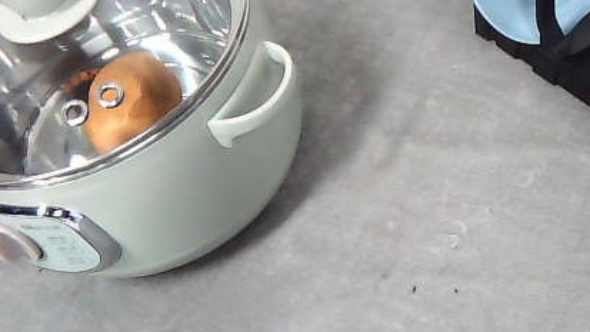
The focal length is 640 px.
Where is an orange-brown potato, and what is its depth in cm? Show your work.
Pixel: (150, 86)
Endpoints: (85, 124), (168, 69)
Size in pixels = √((168 - 85)² + (124 - 69)²) = 100 px
Actual size ≈ 7.3 cm
Depth = focal length · actual size / size in pixels = 640 · 7.3 / 100 = 46.7 cm
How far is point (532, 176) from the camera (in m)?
0.478
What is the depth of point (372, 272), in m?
0.459
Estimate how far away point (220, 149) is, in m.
0.412
